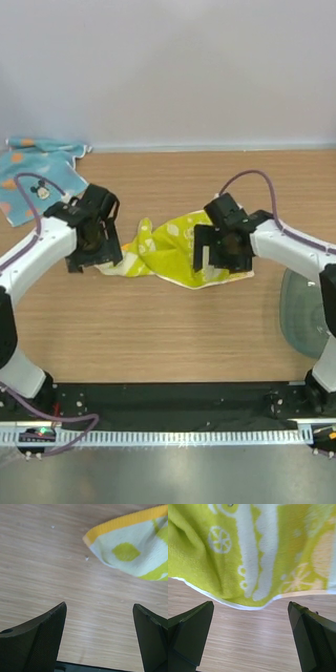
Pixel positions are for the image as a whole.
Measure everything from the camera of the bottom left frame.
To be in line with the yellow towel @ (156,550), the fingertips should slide 7.8 centimetres right.
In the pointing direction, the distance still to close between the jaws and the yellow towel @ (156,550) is 8.5 centimetres.
